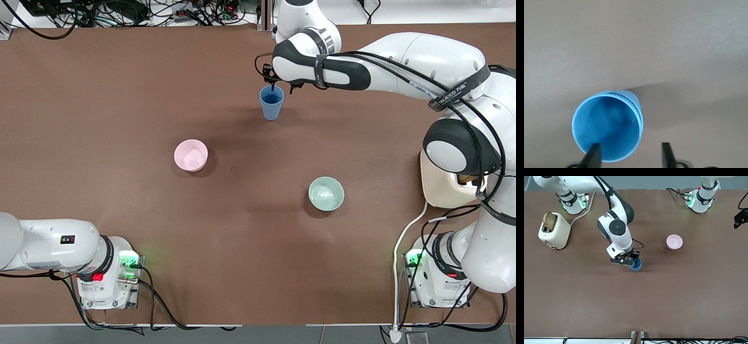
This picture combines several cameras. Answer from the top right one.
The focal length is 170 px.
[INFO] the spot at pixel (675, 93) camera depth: 12 inches
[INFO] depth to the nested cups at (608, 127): 10 inches
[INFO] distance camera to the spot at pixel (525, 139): 14 inches
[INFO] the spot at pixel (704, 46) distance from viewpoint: 11 inches
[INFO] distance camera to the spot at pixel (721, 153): 12 inches
